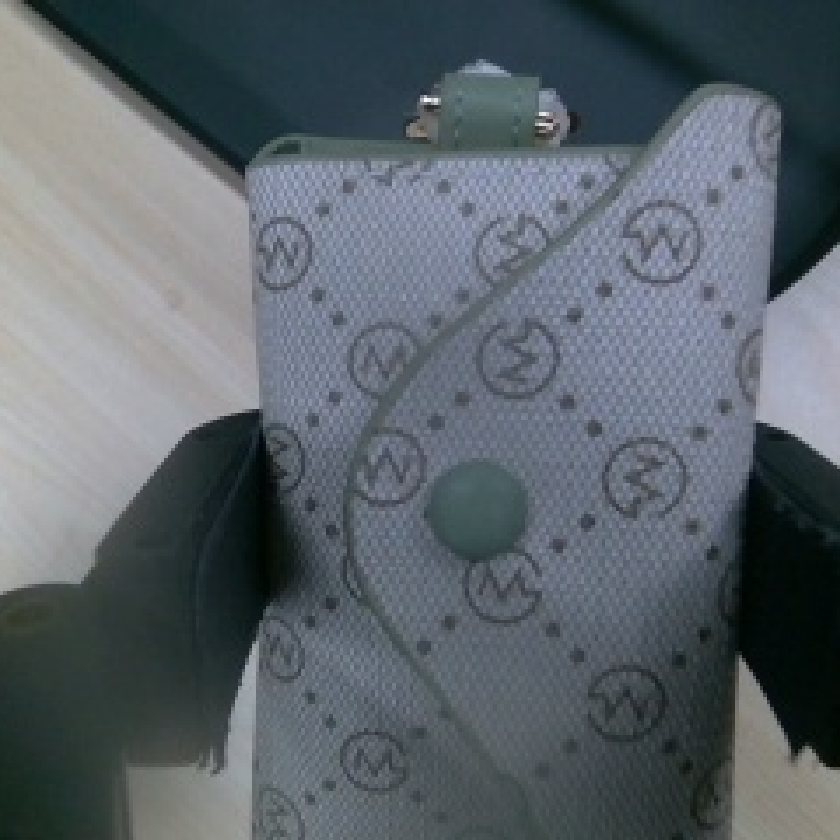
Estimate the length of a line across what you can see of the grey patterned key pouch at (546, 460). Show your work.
Real span ≈ 5.1 cm
Edge pixels: (271, 460), (747, 460)
Span in the image = 747 - 271 = 476 px
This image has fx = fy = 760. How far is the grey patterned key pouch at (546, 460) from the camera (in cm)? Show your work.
Depth = focal length · real span / span in the image = 760 · 5.1 / 476 = 8.1 cm
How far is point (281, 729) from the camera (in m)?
0.087
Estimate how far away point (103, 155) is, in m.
0.229
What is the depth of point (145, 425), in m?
0.234
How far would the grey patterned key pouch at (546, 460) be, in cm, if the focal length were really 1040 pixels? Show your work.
Depth = focal length · real span / span in the image = 1040 · 5.1 / 476 = 11.1 cm
